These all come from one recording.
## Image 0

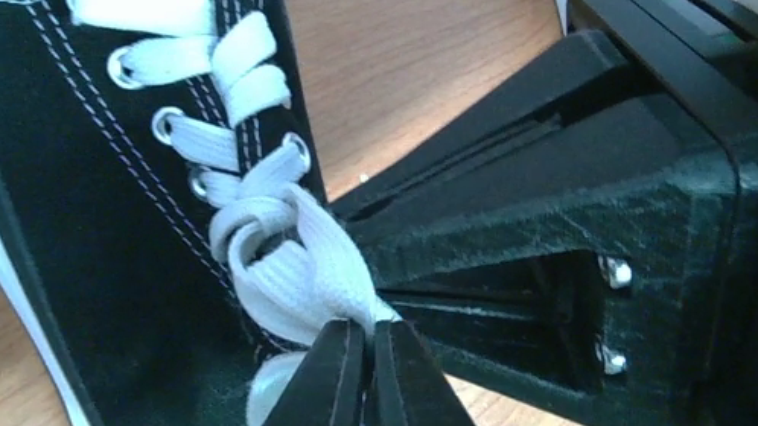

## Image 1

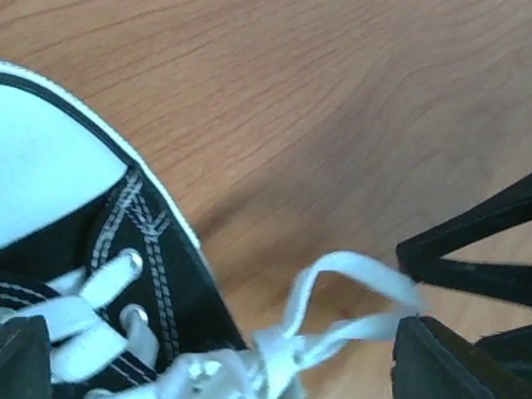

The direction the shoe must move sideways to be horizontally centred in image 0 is right.
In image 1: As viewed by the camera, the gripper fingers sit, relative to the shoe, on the right.
